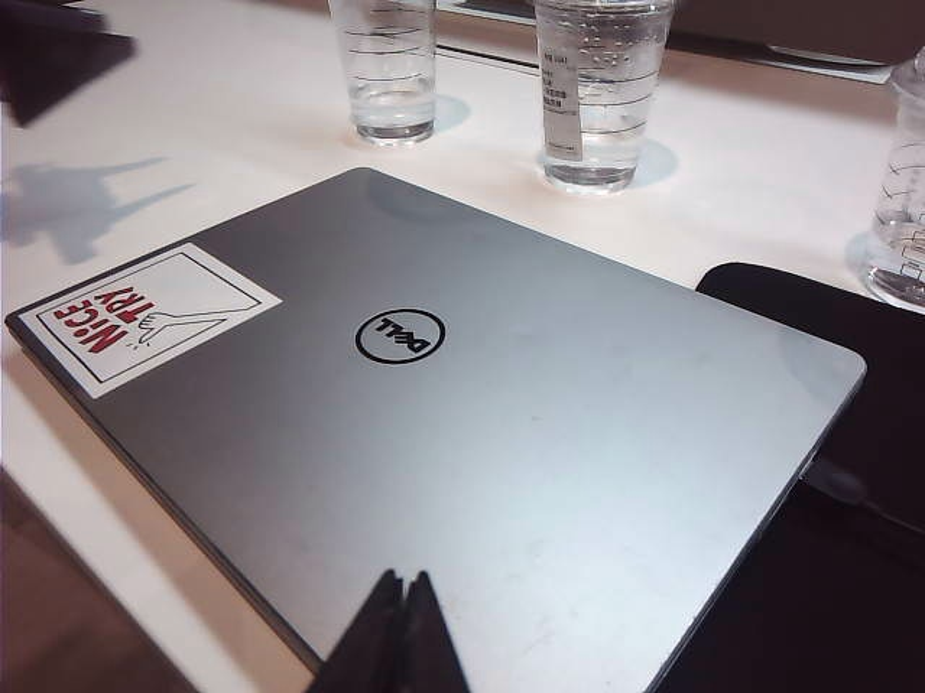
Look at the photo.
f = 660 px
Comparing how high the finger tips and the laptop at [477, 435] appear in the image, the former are lower.
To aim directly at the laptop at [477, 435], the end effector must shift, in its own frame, down.
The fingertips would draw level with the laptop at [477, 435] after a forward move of 12.6 centimetres.
